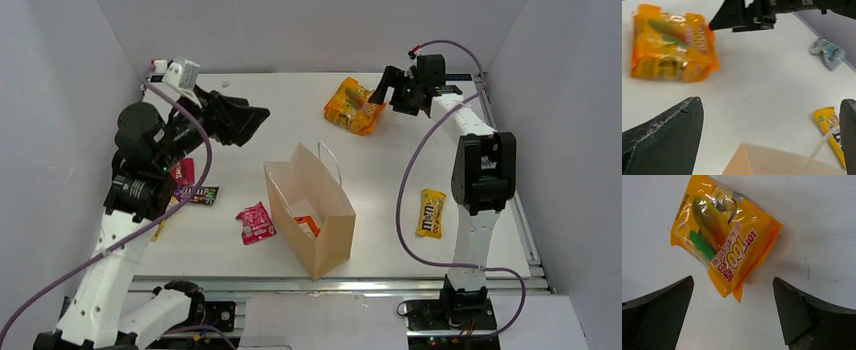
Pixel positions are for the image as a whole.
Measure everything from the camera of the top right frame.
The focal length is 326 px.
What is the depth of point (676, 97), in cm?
61.8
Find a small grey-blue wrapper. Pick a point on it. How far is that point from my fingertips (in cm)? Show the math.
Where the fingertips would meet: at (769, 105), depth ≈ 14.9 cm
Small grey-blue wrapper: at (827, 53), depth ≈ 85.2 cm
Forward = object depth − fingertip depth = 85.2 − 14.9 = 70.3 cm
Right of the fingertips ≈ 12.7 cm
Down from the fingertips ≈ -5.8 cm
Distance = √(forward² + right² + down²) = √(70.3² + 12.7² + (-5.8)²) = 71.7 cm
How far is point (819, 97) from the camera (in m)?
0.765
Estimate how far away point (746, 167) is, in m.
0.295
